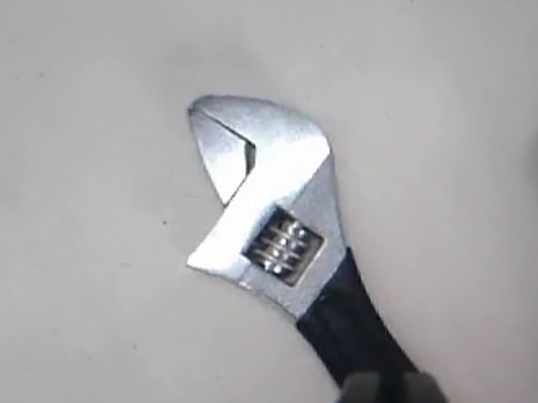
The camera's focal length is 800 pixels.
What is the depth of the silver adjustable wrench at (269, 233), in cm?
22.2
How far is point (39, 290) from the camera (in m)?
0.21
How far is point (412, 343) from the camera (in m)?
0.22
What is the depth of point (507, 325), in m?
0.22
